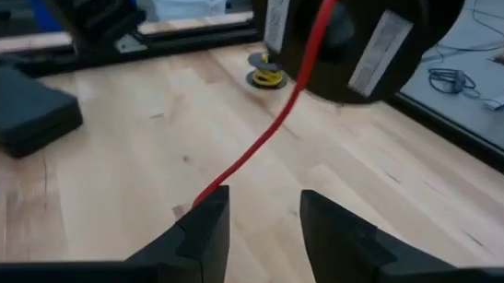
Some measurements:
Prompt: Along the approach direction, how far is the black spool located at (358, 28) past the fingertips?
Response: 3.4 centimetres

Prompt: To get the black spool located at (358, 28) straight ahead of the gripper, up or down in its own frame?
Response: up

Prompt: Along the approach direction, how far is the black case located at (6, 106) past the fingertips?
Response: 22.9 centimetres

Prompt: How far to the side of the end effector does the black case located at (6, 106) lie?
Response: left: 27.0 centimetres

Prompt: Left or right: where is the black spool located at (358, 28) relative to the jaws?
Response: right

